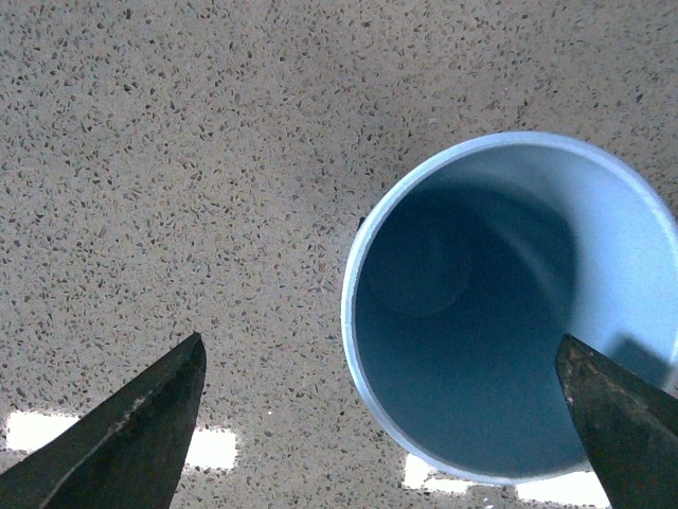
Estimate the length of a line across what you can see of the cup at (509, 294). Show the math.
True size ≈ 7.7 cm
Opposite edges: (509, 133), (509, 484)
Size in pixels = 484 − 133 = 351 px
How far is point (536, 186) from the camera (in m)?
0.118
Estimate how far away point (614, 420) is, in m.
0.081
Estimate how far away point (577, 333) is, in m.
0.122
